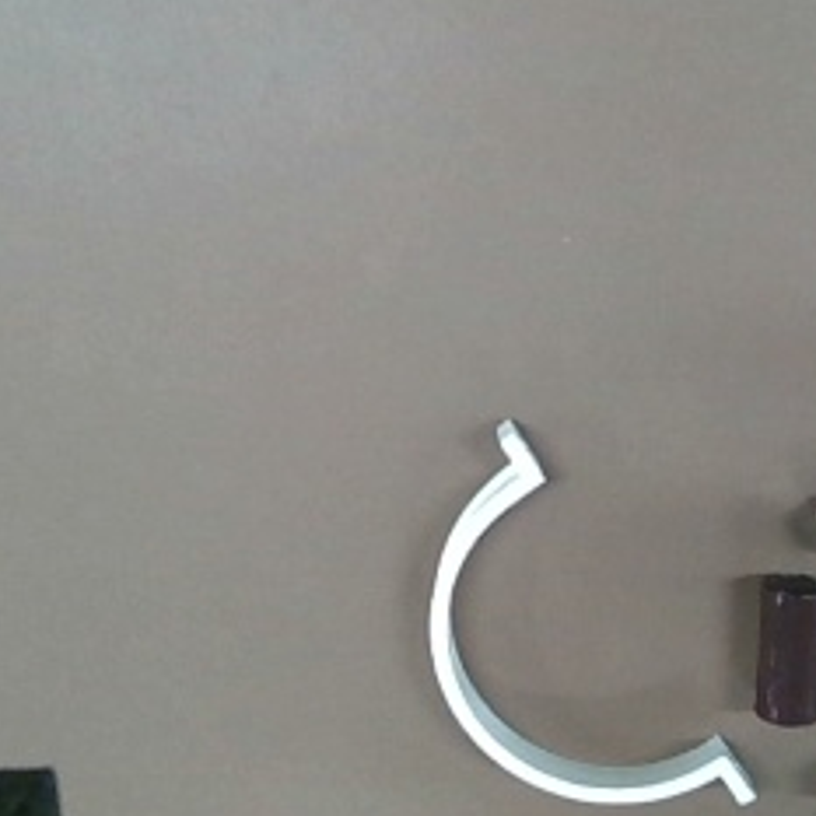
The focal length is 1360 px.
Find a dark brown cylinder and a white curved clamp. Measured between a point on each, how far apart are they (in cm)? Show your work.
Dark brown cylinder: at (793, 604), depth ~ 58.4 cm
White curved clamp: at (597, 782), depth ~ 60.4 cm
Gap in the image plane ~ 11.8 cm
Depth gap = 60.4 - 58.4 = 2.0 cm
Total distance = sqrt(gap in the image plane**2 + depth gap**2) = sqrt(11.8**2 + 2.0**2) = 12.0 cm
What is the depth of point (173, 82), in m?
0.57
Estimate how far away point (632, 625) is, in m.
0.61
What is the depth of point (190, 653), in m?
0.61
